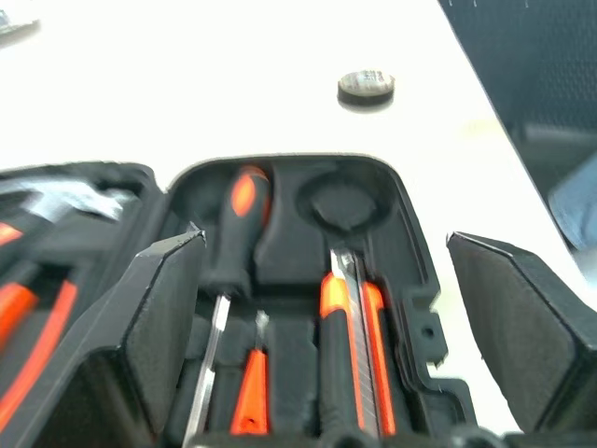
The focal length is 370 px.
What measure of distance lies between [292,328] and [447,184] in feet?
0.479

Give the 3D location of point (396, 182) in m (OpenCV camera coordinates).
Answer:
(0.057, -0.025, 0.206)

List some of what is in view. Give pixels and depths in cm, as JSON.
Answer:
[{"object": "utility knife", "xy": [349, 335], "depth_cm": 15.0}, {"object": "small orange screwdriver", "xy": [249, 401], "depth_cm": 13.7}]

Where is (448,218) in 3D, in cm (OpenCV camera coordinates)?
(9.0, -0.5, 21.7)

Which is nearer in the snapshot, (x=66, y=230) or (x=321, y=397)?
(x=321, y=397)

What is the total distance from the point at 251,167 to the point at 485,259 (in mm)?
166

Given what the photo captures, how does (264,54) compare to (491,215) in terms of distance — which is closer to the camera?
(491,215)

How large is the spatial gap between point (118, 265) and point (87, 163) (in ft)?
0.306

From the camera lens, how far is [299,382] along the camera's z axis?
5.58 inches

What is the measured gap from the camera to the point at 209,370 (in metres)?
0.147

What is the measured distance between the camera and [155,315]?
0.221ft

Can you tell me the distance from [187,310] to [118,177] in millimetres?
171

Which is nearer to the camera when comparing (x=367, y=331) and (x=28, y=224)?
(x=367, y=331)

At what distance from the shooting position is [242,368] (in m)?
0.148

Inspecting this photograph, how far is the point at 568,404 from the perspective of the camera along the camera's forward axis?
61mm

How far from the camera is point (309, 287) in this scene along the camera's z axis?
0.578 feet

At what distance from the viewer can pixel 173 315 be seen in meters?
0.077

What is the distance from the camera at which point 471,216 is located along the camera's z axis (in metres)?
0.217
